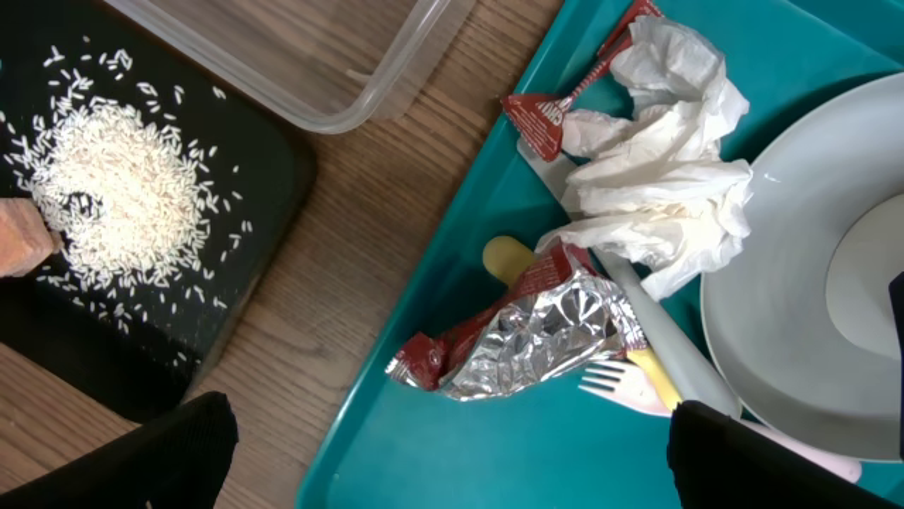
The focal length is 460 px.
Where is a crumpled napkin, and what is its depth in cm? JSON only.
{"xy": [664, 156], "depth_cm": 18.8}
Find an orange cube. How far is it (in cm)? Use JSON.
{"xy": [21, 232], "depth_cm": 25.6}
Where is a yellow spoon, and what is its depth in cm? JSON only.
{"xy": [504, 258], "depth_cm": 24.4}
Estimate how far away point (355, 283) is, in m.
0.264
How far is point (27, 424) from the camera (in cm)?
31.2
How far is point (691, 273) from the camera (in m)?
0.197
